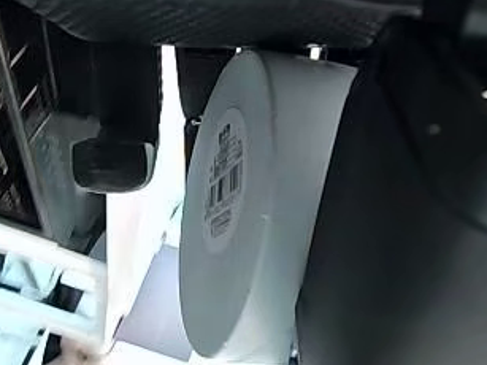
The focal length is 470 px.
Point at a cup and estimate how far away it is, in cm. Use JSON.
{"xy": [259, 210], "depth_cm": 7.5}
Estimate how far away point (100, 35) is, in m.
0.095
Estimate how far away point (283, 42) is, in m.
0.095
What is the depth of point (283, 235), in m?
0.073
